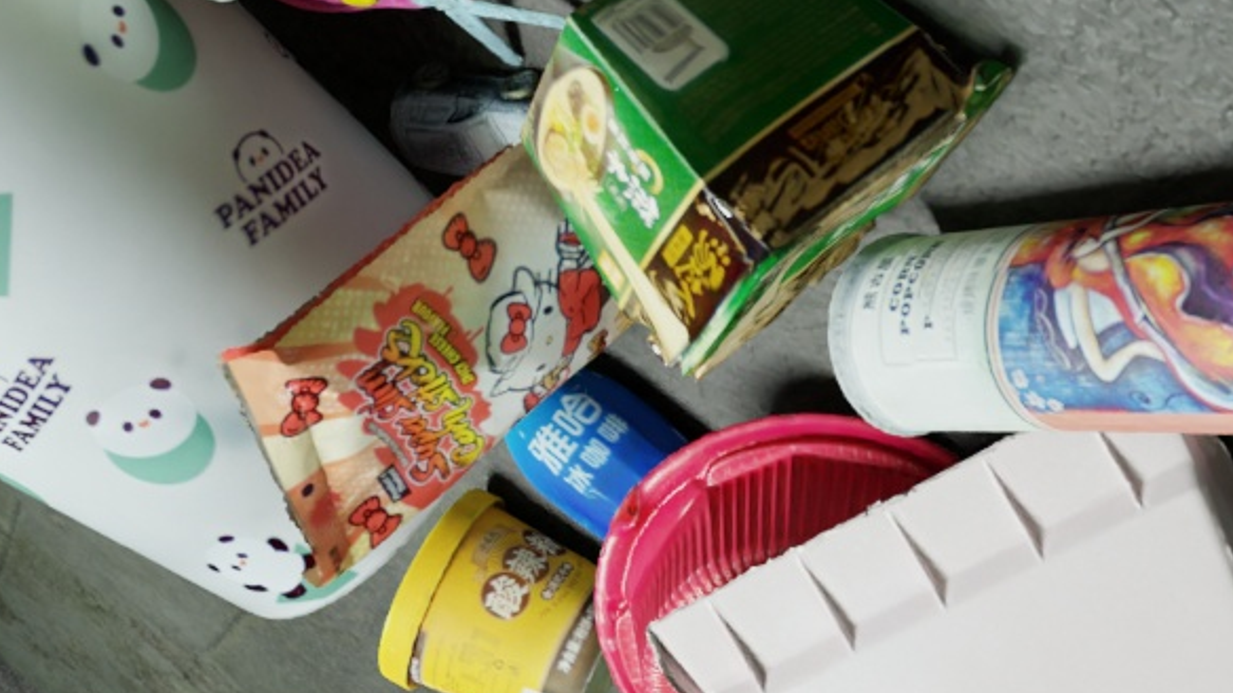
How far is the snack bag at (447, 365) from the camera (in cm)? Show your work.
Edge pixels: (270, 472), (584, 244)
True size: about 14.0 cm
Size in pixels = sqrt((584 - 270)^2 + (472 - 244)^2) = 388 px
Focal length: about 1940 px
Distance = focal length * true size / size in pixels = 1940 * 14.0 / 388 = 70.0 cm
